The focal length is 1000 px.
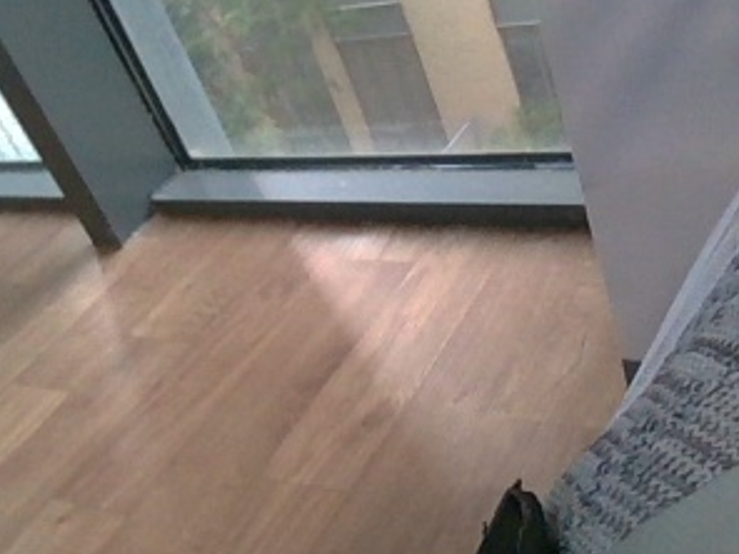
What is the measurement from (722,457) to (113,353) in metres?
1.394

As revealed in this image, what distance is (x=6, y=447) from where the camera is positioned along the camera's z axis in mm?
1310

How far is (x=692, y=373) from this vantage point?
0.092 metres

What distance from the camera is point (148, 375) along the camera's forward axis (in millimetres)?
1338

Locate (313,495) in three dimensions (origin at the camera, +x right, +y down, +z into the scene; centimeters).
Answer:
(-5.7, 22.7, 103.7)

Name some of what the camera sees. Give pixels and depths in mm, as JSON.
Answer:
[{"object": "light wooden floor", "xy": [36, 445], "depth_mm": 1291}]

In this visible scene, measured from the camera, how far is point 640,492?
0.274 ft

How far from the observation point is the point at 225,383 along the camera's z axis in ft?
4.149

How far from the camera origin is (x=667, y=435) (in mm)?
87

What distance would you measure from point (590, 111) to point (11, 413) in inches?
40.32

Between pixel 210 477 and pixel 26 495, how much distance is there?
0.823 feet

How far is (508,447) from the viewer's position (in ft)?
3.254

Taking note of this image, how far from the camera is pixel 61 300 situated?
1.594m

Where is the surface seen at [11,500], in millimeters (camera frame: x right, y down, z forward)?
(-422, 265, 1211)

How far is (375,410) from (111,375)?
0.434 m
